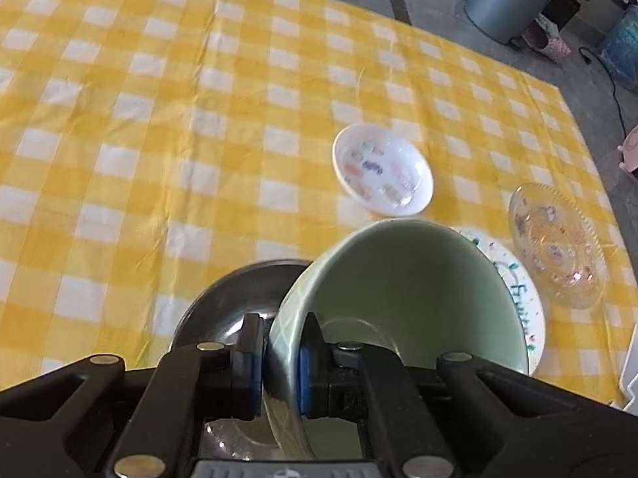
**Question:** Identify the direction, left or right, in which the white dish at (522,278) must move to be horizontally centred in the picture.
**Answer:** left

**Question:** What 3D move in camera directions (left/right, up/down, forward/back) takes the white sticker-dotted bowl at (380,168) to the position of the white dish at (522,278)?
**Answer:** 12.4cm to the right, 9.4cm down, 2.3cm back

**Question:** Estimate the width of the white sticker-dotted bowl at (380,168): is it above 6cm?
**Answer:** yes

